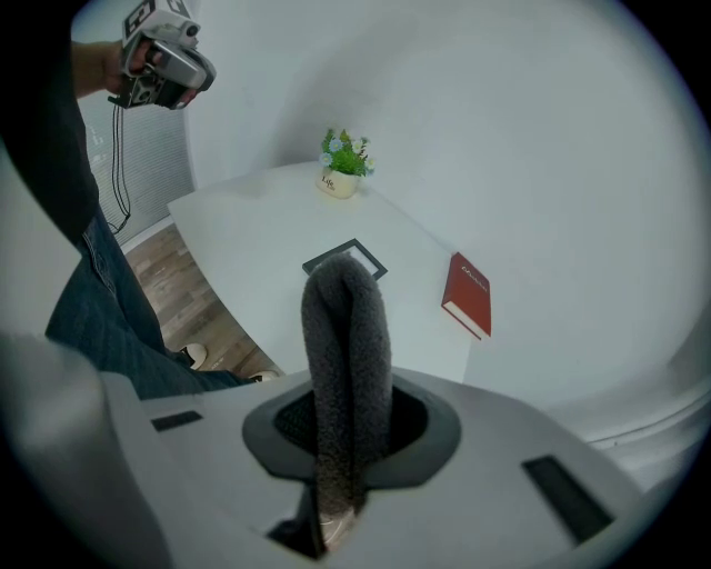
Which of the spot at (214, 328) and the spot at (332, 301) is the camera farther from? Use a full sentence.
As for the spot at (214, 328) and the spot at (332, 301), the farther away is the spot at (214, 328).
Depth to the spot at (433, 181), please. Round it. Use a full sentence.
Relative to the camera, the spot at (433, 181) sits at a depth of 46 centimeters.
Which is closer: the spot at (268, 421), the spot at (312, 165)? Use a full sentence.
In this photo, of the spot at (268, 421) and the spot at (312, 165), the one closer to the camera is the spot at (268, 421).
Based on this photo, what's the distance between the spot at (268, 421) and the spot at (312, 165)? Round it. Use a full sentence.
The real-world distance between the spot at (268, 421) and the spot at (312, 165) is approximately 72 centimeters.
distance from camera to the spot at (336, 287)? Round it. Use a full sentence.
The distance between the lens and the spot at (336, 287) is 6 centimeters.
